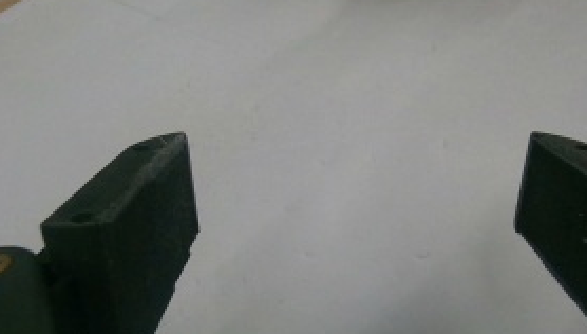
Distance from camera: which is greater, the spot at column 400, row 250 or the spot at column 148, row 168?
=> the spot at column 400, row 250
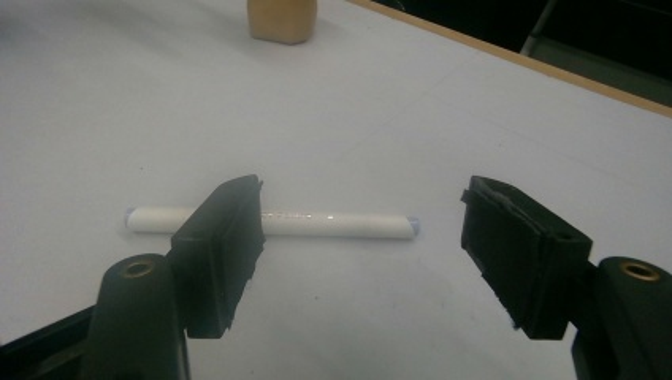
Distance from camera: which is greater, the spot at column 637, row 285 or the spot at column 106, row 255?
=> the spot at column 106, row 255
